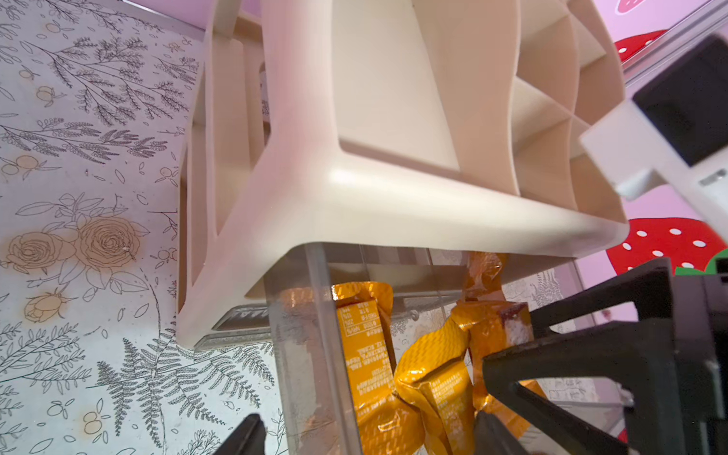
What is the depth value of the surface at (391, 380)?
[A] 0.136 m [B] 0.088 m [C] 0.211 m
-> [A] 0.136 m
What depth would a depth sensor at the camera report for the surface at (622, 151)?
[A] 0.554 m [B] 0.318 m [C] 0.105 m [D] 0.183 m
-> [C] 0.105 m
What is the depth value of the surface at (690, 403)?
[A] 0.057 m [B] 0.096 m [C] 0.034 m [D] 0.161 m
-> [B] 0.096 m
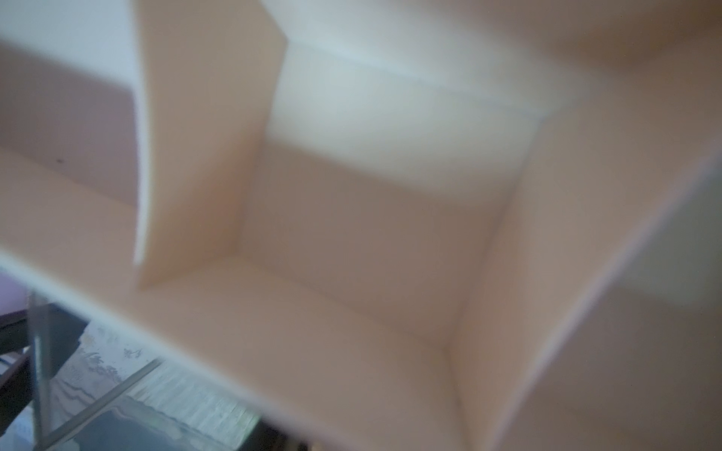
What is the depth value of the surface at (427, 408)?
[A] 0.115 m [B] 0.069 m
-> [B] 0.069 m
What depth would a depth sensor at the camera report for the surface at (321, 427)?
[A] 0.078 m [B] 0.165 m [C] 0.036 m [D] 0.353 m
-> [A] 0.078 m
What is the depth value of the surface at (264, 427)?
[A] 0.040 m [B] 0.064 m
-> [B] 0.064 m
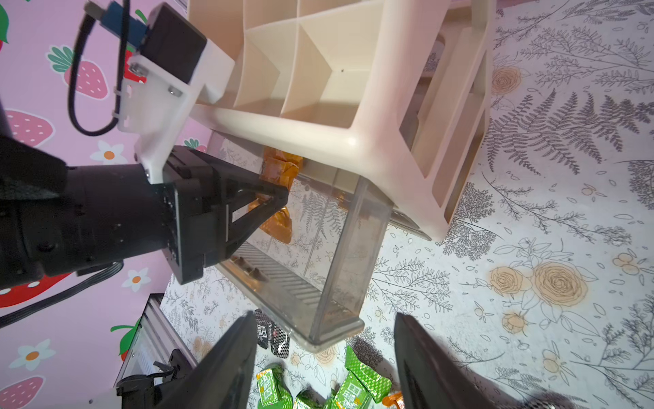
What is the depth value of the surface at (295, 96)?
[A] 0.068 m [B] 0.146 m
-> [B] 0.146 m
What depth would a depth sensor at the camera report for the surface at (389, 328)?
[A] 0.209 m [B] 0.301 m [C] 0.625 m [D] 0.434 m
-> [B] 0.301 m
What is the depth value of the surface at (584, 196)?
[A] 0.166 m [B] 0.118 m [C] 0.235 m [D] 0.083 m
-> [C] 0.235 m
